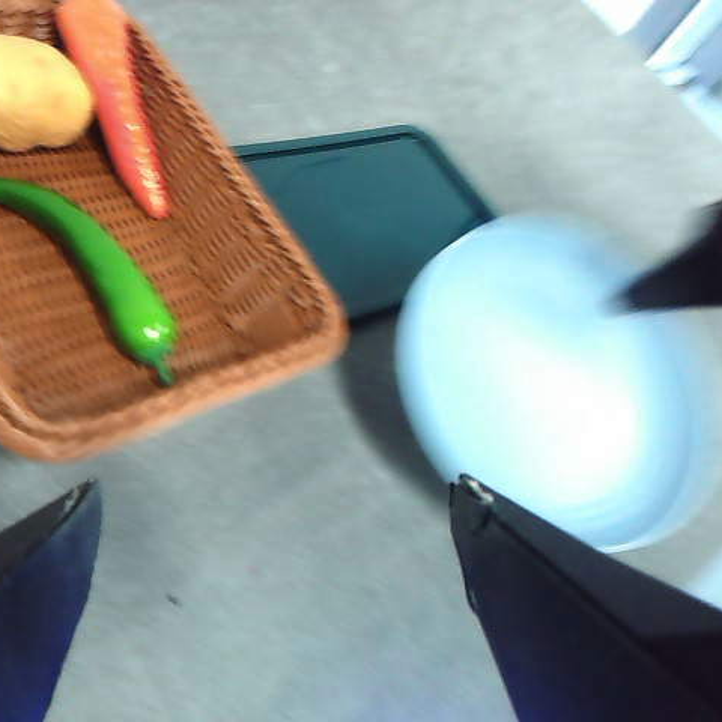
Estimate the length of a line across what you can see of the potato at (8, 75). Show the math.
Real size ≈ 6.2 cm
Edge pixels: (0, 148), (13, 36)
Size in the image = √((13 − 0)² + (148 − 36)²) = 113 px
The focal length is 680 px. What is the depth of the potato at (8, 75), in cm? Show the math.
Depth = focal length × real size / size in the image = 680 × 6.2 / 113 = 37.3 cm
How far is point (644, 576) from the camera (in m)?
0.091
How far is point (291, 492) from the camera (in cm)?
37.9
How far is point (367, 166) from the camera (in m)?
0.549
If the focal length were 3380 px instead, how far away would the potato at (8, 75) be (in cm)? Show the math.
Depth = focal length × real size / size in the image = 3380 × 6.2 / 113 = 185.5 cm
